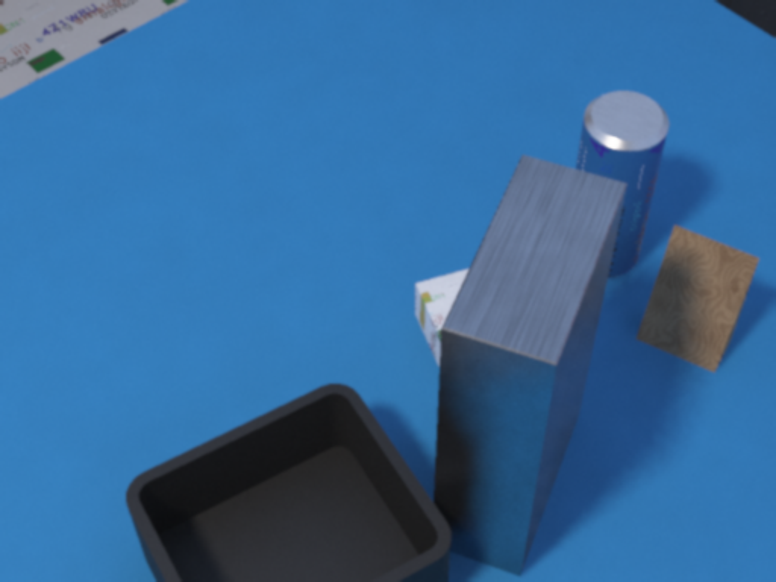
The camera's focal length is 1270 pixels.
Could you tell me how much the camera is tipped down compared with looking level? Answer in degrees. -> 52°
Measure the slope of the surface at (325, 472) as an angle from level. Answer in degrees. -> 0°
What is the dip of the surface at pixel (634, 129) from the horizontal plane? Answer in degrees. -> 0°
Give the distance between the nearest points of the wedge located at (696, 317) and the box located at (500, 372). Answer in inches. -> 3 inches
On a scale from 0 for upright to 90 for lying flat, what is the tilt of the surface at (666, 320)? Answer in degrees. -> 19°
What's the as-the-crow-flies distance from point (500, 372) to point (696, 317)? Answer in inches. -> 11 inches
